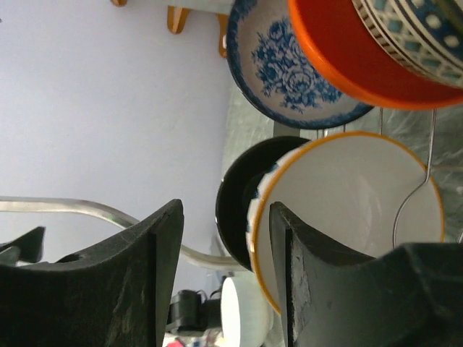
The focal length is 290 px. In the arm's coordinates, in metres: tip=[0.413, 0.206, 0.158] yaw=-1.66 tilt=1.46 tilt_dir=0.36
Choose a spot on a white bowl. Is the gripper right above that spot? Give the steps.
White bowl: at (346, 182)
Going straight down, the gripper lands at: (323, 206)
Offset right in the image ≈ 0.007 m
Offset up in the image ≈ 0.013 m
Image right, in the arm's axes = (cos(yaw), sin(yaw)) = (cos(-1.66), sin(-1.66)) = (-0.089, -0.996)
Image up, in the arm's axes = (-sin(yaw), cos(yaw)) = (0.996, -0.089)
Move = offset right × image right + offset up × image up = 0.007 × (-0.089, -0.996) + 0.013 × (0.996, -0.089) = (0.012, -0.008) m
Goal = tip + move = (0.413, 0.206) + (0.012, -0.008) = (0.425, 0.198) m
Length of the move = √(0.012² + (-0.008)²) = 0.014 m
Lined up (within 0.02 m)? 0.014 < 0.02, so yes
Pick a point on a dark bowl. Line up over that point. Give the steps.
Dark bowl: at (244, 173)
Going straight down, the gripper lands at: (323, 206)
Offset right in the image ≈ -0.061 m
Offset up in the image ≈ 0.030 m
Image right, in the arm's axes = (cos(yaw), sin(yaw)) = (cos(-1.66), sin(-1.66)) = (-0.089, -0.996)
Image up, in the arm's axes = (-sin(yaw), cos(yaw)) = (0.996, -0.089)
Move = offset right × image right + offset up × image up = -0.061 × (-0.089, -0.996) + 0.030 × (0.996, -0.089) = (0.035, 0.058) m
Goal = tip + move = (0.413, 0.206) + (0.035, 0.058) = (0.448, 0.264) m
Length of the move = √(0.035² + 0.058²) = 0.068 m
Lined up to begin with (within 0.02 m)? 0.068 ≥ 0.02, so no
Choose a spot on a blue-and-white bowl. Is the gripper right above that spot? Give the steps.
Blue-and-white bowl: at (273, 74)
Going straight down, the gripper lands at: (323, 206)
Offset right in the image ≈ -0.050 m
Offset up in the image ≈ 0.114 m
Image right, in the arm's axes = (cos(yaw), sin(yaw)) = (cos(-1.66), sin(-1.66)) = (-0.089, -0.996)
Image up, in the arm's axes = (-sin(yaw), cos(yaw)) = (0.996, -0.089)
Move = offset right × image right + offset up × image up = -0.050 × (-0.089, -0.996) + 0.114 × (0.996, -0.089) = (0.118, 0.040) m
Goal = tip + move = (0.413, 0.206) + (0.118, 0.040) = (0.531, 0.246) m
Length of the move = √(0.118² + 0.040²) = 0.125 m
Lined up (within 0.02 m)? 0.125 ≥ 0.02, so no
